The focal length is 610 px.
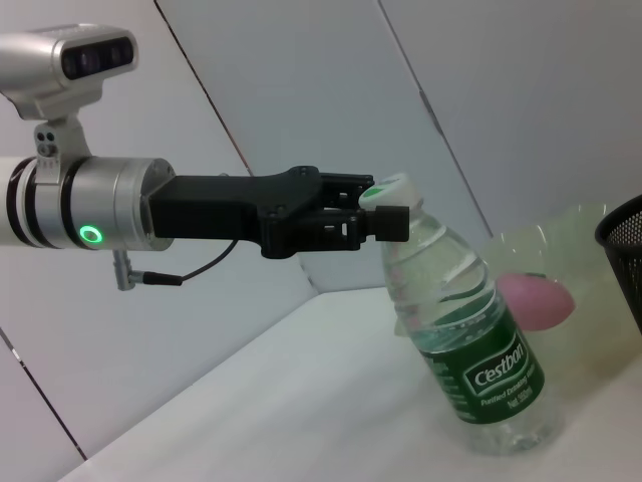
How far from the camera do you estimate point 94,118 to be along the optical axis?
845 millimetres

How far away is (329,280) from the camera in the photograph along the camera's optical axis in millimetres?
945

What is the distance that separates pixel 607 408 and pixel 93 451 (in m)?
0.667

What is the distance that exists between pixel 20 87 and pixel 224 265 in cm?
61.7

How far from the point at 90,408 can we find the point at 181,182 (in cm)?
56.6

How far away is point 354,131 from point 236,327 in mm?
371

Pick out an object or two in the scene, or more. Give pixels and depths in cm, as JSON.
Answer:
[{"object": "fruit plate", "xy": [587, 252], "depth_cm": 52.4}, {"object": "pink peach", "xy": [537, 302], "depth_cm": 46.1}]

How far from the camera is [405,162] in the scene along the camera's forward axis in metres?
0.681

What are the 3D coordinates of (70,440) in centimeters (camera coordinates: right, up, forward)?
(-33.3, -25.7, 79.6)

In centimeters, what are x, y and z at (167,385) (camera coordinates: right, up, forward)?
(-22.6, -20.1, 86.2)

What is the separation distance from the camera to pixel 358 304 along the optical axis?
819mm

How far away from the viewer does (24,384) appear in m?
0.778

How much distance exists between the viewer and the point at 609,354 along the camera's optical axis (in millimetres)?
421

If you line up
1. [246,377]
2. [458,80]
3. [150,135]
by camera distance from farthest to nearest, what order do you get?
[150,135] > [246,377] > [458,80]

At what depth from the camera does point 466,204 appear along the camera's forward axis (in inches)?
25.40

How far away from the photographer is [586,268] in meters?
0.526

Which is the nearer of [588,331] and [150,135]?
[588,331]

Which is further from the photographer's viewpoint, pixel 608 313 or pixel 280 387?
pixel 280 387
